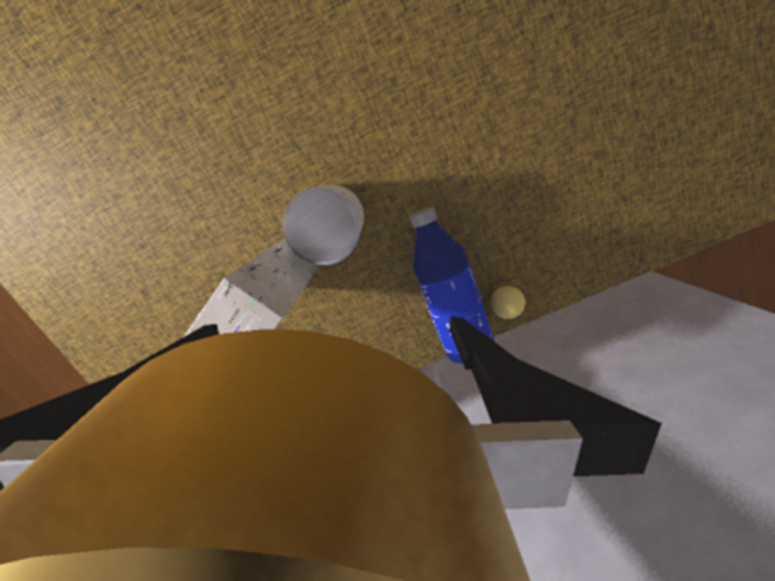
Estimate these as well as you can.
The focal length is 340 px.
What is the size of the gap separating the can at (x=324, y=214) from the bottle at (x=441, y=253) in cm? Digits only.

5.4

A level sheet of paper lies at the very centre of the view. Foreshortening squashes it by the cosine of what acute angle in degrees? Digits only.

18

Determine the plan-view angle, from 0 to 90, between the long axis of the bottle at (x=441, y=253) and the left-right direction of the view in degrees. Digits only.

68

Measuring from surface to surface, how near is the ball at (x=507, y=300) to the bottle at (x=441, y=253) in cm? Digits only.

1.3

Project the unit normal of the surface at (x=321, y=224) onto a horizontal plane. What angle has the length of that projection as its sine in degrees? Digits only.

0

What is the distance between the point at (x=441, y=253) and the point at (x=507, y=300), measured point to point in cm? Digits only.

11.3

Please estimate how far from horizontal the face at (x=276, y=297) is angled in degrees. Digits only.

90

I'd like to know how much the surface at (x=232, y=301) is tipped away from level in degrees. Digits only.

0

